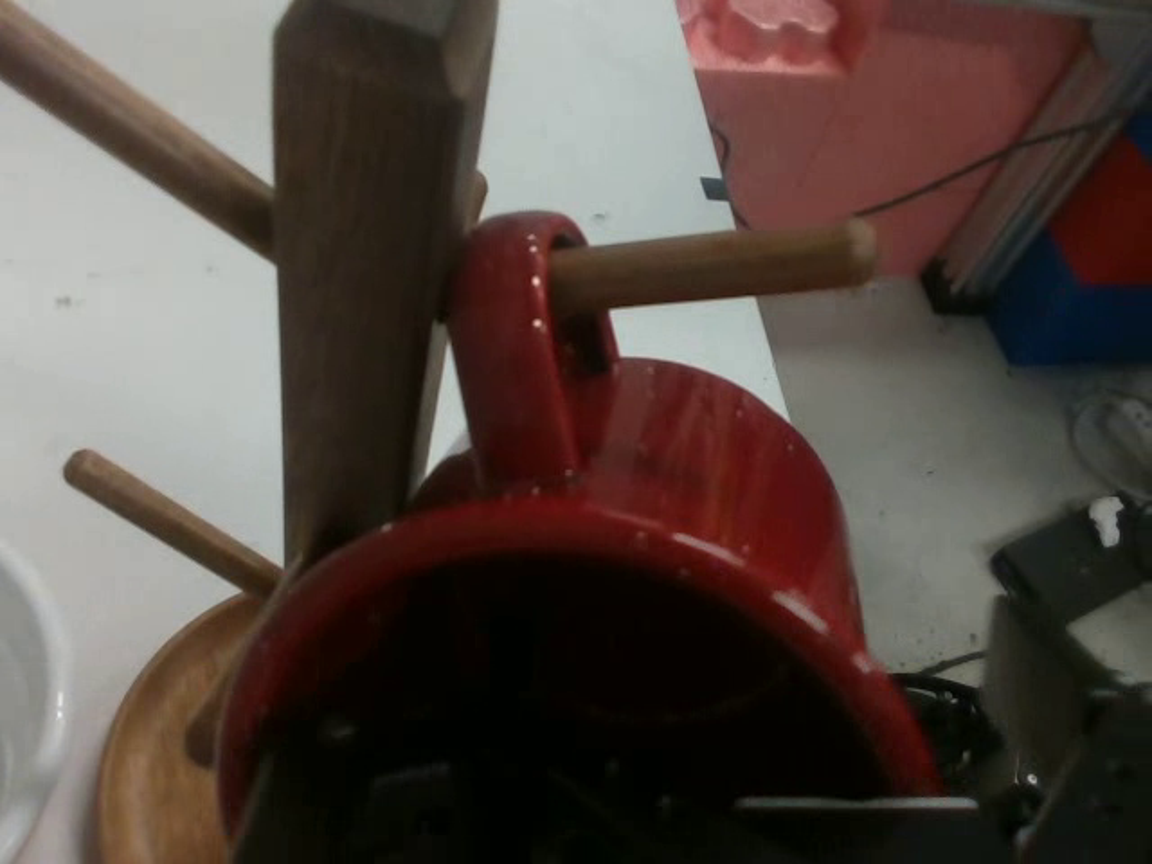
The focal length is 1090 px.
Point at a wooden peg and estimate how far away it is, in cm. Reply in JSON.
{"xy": [711, 269], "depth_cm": 14.6}
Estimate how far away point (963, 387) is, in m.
1.369
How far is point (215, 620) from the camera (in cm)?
39.3
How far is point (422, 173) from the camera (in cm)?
13.5
